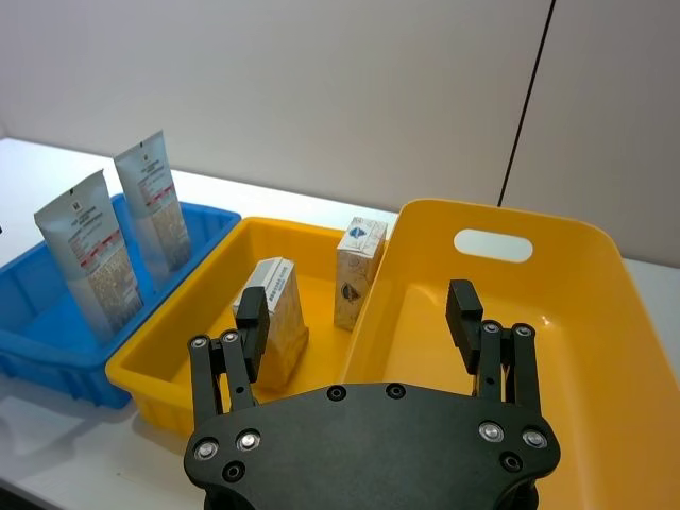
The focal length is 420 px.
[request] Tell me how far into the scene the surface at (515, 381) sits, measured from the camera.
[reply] Looks like 14.0 cm.
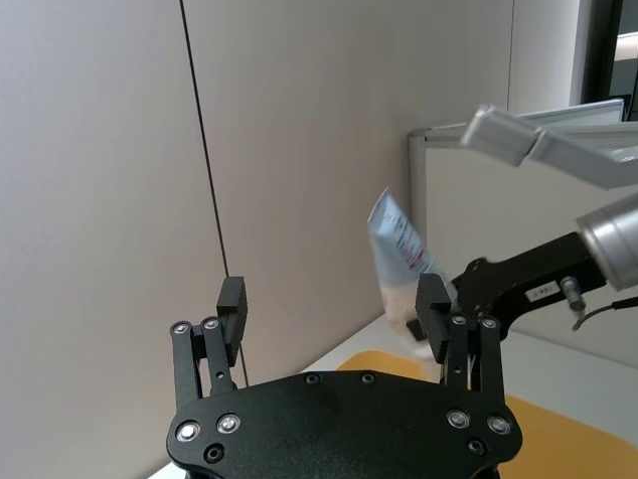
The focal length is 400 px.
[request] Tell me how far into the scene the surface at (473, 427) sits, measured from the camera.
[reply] Looks like 10.6 cm.
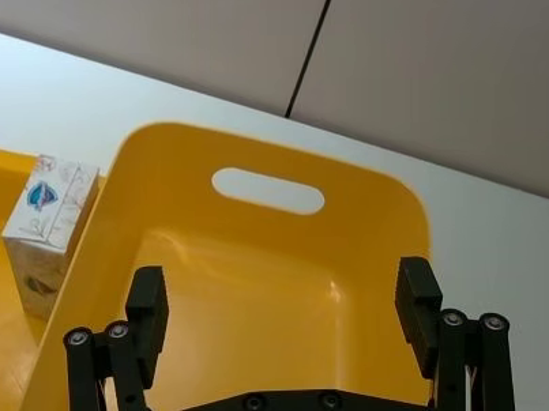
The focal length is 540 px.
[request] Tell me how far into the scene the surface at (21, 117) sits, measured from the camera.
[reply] Looks like 44.7 cm.
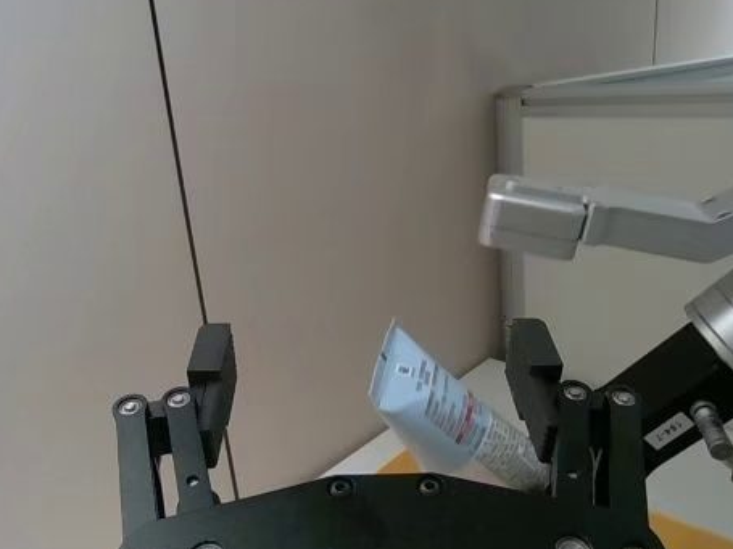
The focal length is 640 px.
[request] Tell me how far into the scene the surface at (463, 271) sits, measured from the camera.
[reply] Looks like 80.8 cm.
